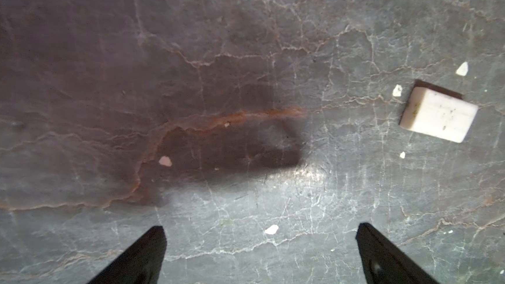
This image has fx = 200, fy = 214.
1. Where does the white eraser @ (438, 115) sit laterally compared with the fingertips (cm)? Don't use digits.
eleven centimetres to the right
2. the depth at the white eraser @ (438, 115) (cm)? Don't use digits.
twelve centimetres
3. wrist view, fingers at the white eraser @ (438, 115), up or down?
up
